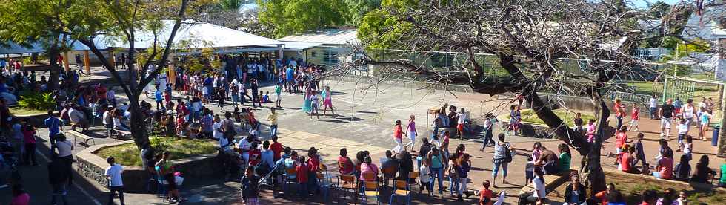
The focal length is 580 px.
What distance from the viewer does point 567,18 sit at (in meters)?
10.2

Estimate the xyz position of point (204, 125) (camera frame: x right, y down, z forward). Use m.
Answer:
(-4.67, 0.69, 17.20)

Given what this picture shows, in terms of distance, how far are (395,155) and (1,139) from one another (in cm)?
1006

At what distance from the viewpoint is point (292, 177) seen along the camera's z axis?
40.7 feet

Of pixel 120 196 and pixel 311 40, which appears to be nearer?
pixel 120 196

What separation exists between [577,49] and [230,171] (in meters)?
8.29

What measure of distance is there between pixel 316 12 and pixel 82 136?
30.2 meters

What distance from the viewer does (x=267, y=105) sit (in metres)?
24.4

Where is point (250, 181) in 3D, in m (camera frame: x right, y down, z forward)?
(-2.11, 1.48, 10.95)

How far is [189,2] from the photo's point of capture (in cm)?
1523

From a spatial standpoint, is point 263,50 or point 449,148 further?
point 263,50

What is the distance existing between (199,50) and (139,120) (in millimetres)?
3886

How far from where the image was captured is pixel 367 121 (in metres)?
21.0

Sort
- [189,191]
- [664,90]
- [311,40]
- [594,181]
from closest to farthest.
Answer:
[594,181]
[189,191]
[664,90]
[311,40]

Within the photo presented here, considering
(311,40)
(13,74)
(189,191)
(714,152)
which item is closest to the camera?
(189,191)

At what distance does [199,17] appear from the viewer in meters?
17.6

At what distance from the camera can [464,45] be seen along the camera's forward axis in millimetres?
9664

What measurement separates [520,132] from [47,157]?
46.0 feet

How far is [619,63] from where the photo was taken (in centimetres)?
911

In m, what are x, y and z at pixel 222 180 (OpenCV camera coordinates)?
(-3.29, 1.83, 13.63)

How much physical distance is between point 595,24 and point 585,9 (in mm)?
453

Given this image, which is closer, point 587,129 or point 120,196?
point 120,196

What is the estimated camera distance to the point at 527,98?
10.2 metres
